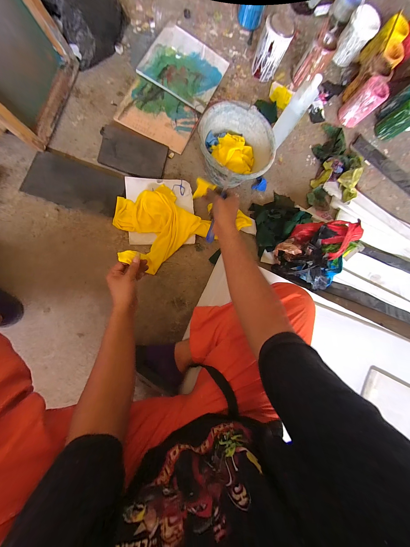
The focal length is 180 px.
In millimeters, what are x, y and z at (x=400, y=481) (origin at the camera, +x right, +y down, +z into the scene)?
(208, 221, 194)

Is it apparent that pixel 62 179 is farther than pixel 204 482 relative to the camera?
Yes

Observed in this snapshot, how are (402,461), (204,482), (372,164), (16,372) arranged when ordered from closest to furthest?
(402,461)
(204,482)
(16,372)
(372,164)

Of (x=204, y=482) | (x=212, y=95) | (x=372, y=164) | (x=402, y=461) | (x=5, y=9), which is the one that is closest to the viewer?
(x=402, y=461)

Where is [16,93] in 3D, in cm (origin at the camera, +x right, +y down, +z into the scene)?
(-56.1, -53.7, 54.4)

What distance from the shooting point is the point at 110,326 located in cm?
38.9

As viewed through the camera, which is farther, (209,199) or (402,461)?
(209,199)

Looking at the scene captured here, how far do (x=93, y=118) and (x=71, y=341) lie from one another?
751mm

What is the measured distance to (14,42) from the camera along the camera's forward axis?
498mm

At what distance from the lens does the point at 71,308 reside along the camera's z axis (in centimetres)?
59.3

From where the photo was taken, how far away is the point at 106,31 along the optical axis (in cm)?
58.1

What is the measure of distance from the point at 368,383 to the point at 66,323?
1069mm

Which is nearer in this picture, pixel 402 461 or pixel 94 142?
pixel 402 461

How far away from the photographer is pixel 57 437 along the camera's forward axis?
0.30 meters

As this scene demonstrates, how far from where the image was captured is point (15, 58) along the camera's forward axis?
51.3cm

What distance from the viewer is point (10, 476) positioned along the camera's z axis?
24.6 centimetres

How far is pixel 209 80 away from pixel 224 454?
1077 millimetres

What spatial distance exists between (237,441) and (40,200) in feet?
2.69

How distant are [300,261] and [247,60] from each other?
825 millimetres

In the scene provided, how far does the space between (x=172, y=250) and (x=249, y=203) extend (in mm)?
357

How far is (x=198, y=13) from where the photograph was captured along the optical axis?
69.5 centimetres

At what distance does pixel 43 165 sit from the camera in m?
0.58

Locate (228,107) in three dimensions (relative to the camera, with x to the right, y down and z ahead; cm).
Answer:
(7.4, -52.2, 57.4)
